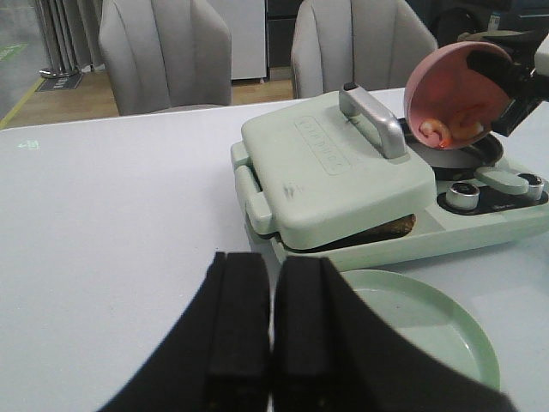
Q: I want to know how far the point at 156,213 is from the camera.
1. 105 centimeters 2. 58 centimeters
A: 2
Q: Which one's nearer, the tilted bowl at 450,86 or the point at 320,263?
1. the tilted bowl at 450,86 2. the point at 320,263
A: 2
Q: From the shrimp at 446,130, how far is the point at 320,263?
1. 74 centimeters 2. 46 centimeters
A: 2
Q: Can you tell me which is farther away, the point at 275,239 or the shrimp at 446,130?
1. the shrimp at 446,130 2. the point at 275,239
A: 1
